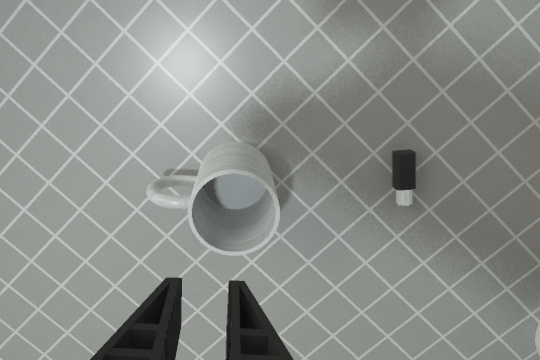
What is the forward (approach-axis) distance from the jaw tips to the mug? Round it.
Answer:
26 cm
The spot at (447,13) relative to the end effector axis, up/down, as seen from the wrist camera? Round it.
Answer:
up 9 cm
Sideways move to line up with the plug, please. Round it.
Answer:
right 15 cm
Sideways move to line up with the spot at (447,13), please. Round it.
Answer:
right 18 cm
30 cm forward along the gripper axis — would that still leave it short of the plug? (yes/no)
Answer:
no
